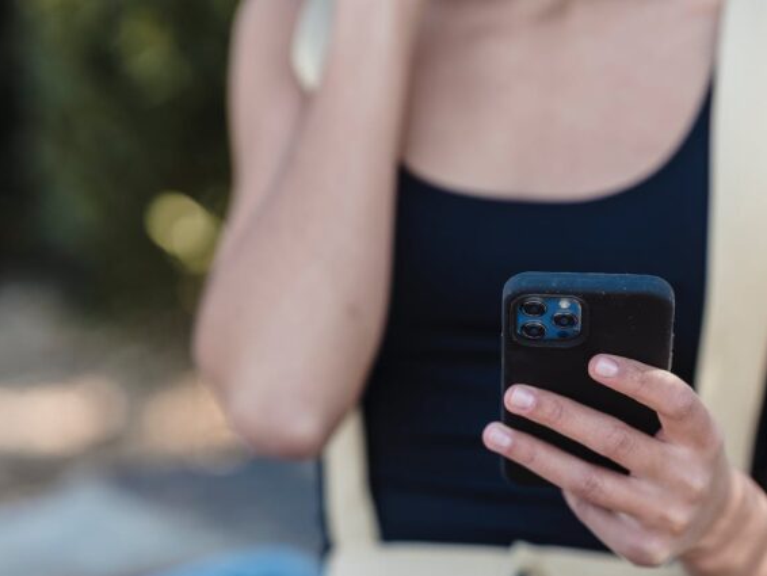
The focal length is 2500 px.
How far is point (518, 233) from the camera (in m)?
1.416
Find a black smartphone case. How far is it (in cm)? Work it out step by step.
Pixel: (568, 363)
Edge pixels: (504, 475), (640, 275)
Apparent span = √((640 - 504)² + (475 - 275)²) = 242 px
True span ≈ 10.8 cm
Distance from the camera = focal length × true span / apparent span = 2500 × 10.8 / 242 = 111.6 cm
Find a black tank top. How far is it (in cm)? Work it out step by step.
Pixel: (464, 338)
Edge pixels: (380, 529), (705, 96)
Apparent span = √((705 - 380)² + (529 - 96)²) = 541 px
True span ≈ 31.0 cm
Distance from the camera = focal length × true span / apparent span = 2500 × 31.0 / 541 = 143.3 cm
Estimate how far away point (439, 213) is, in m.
1.444
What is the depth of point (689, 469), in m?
1.119
